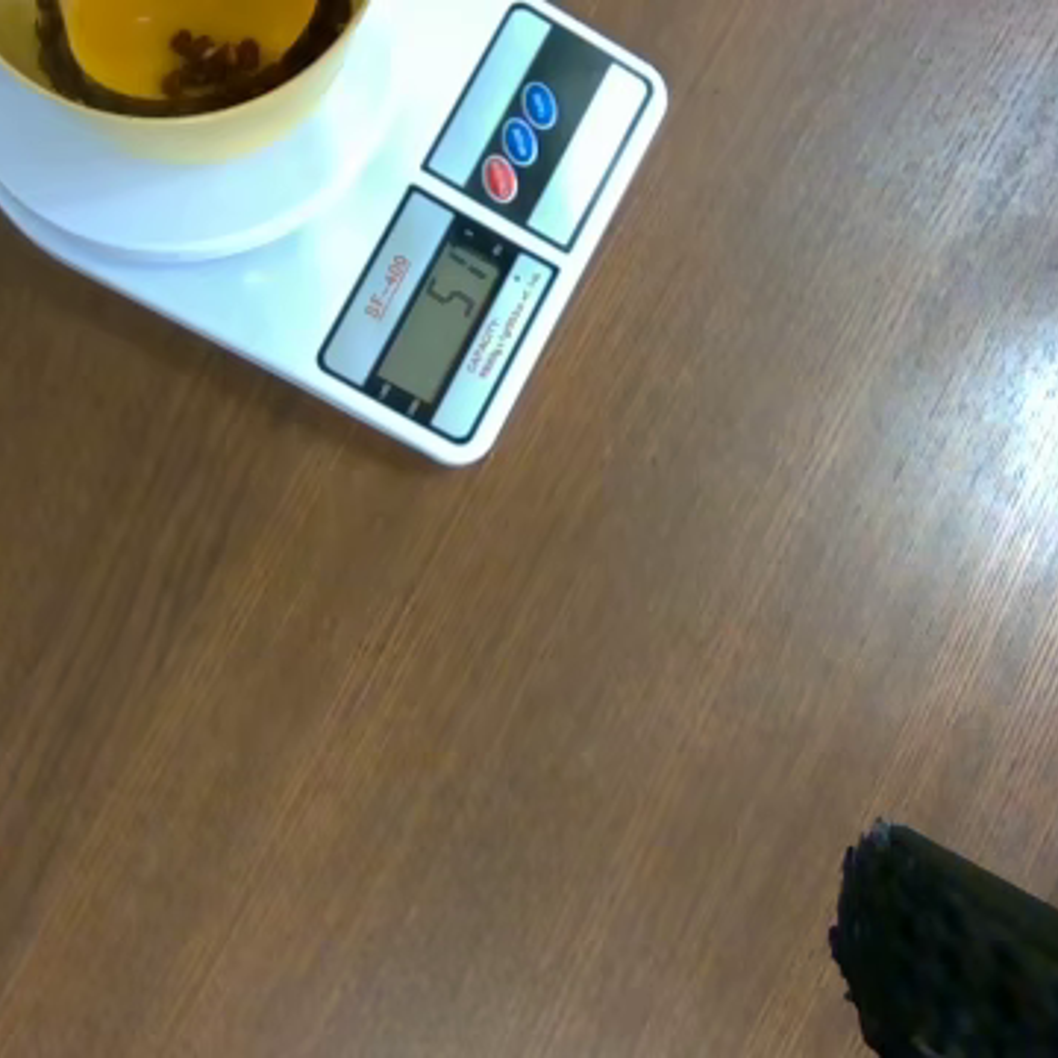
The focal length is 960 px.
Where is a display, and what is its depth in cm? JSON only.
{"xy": [445, 312], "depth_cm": 30.7}
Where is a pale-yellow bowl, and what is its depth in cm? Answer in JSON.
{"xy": [201, 136], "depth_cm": 25.4}
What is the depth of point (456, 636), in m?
0.315
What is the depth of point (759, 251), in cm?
33.1
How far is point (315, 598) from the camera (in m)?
0.315
